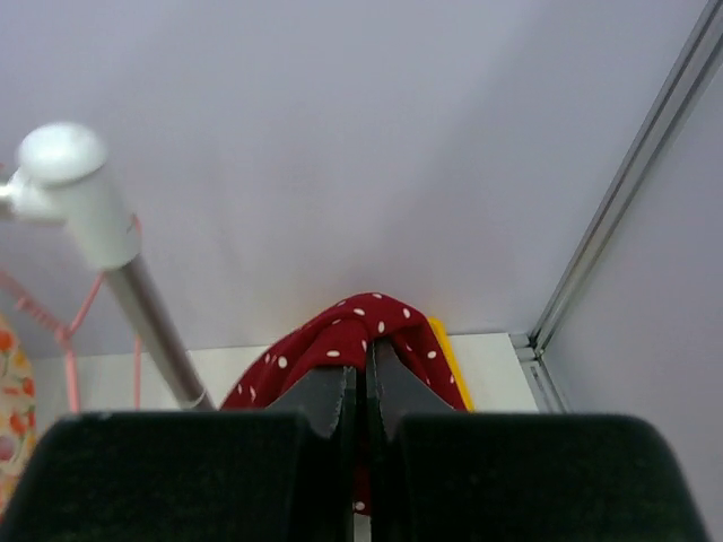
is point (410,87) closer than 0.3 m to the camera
No.
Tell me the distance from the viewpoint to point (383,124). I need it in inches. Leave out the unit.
19.4
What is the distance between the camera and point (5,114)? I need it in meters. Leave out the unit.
0.434
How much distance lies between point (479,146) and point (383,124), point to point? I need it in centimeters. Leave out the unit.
12.1
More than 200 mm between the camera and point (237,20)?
Yes.
